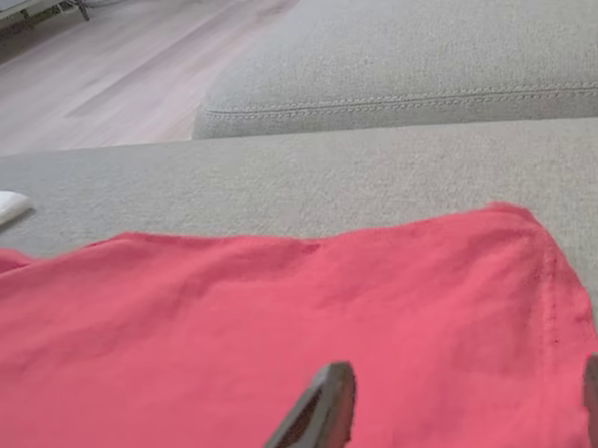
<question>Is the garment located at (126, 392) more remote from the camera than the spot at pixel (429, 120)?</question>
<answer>No.</answer>
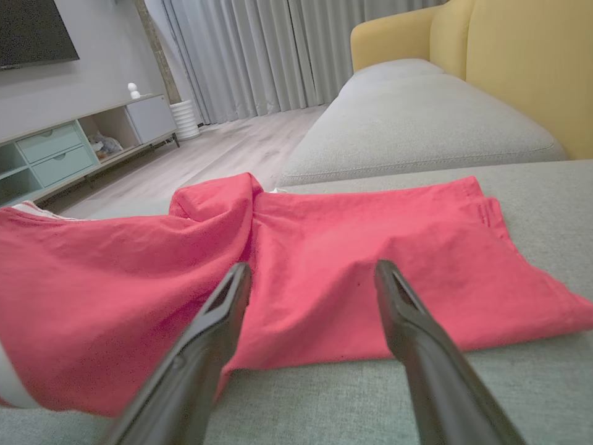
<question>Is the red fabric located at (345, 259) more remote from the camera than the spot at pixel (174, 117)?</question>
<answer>No.</answer>
